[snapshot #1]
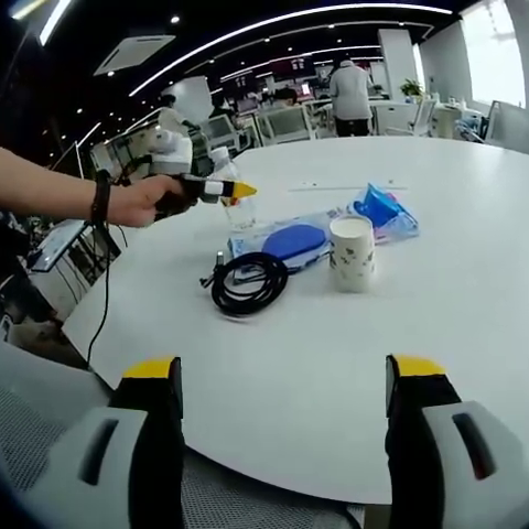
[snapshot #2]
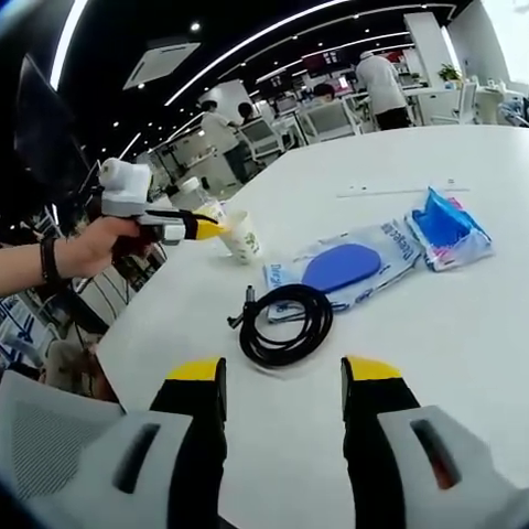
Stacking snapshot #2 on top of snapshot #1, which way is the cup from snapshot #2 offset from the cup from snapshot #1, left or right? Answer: left
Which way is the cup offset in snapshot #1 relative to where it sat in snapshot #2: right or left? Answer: right
